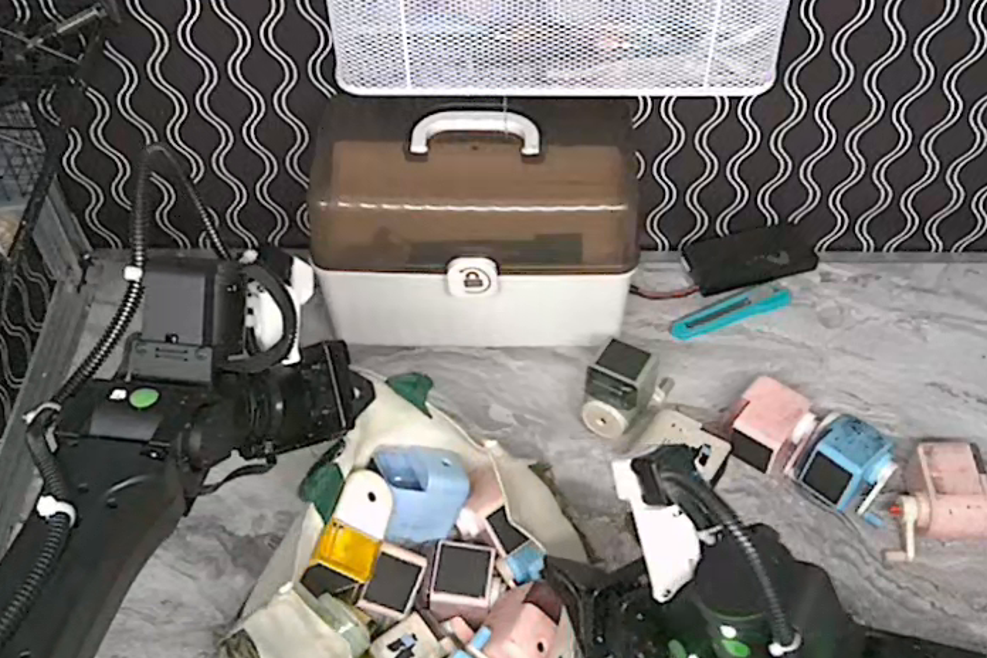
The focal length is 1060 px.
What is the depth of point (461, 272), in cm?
101.7
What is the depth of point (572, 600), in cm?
66.6
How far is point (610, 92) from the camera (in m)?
0.936
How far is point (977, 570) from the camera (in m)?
0.977
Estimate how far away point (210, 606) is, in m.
0.961
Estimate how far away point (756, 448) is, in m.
1.014
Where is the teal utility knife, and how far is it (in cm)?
(718, 314), 116.1 cm
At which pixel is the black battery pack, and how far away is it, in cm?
(735, 261), 120.1 cm
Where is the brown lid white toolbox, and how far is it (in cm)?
(430, 224), 109.4 cm
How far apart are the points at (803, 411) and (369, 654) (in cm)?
47.3
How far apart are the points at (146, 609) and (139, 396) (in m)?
0.437
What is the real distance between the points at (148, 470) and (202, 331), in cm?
11.3
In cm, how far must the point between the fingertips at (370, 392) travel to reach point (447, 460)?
11.0
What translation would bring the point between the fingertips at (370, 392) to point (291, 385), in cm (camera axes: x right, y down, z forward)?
-3.9, -0.7, -11.0
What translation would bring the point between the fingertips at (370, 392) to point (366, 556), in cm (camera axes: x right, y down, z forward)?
-0.2, 12.9, -0.6
